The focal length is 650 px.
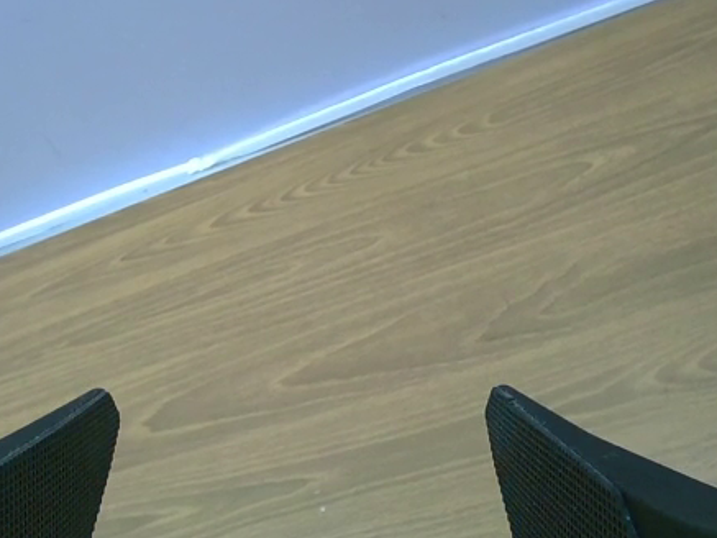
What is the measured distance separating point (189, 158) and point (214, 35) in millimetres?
126

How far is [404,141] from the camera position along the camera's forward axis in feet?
1.714

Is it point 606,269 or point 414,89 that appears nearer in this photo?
point 606,269

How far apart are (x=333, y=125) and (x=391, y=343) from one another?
0.755ft

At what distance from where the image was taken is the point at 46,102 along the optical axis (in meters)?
0.550

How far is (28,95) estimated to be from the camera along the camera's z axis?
1.780ft

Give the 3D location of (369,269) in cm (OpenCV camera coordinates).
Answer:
(0.8, 0.1, 45.8)

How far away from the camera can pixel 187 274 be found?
51.8 centimetres

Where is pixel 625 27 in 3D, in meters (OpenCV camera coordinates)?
(0.202, -0.183, 0.512)

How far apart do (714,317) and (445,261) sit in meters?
0.161

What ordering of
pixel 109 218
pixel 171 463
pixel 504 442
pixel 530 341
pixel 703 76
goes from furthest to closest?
1. pixel 109 218
2. pixel 703 76
3. pixel 171 463
4. pixel 530 341
5. pixel 504 442

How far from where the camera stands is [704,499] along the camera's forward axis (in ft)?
0.273

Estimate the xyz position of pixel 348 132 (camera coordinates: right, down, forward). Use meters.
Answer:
(-0.009, -0.114, 0.552)

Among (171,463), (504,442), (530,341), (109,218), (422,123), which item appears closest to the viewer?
(504,442)

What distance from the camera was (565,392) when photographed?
0.360m

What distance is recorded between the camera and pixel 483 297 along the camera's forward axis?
0.414 m

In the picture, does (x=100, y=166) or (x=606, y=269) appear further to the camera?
(x=100, y=166)

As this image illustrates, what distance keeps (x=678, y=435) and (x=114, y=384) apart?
37.9cm

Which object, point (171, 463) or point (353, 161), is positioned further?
point (353, 161)

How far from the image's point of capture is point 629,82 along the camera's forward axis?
479 mm

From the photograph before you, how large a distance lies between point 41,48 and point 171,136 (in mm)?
127

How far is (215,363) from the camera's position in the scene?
0.455 meters

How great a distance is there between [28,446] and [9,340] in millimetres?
513
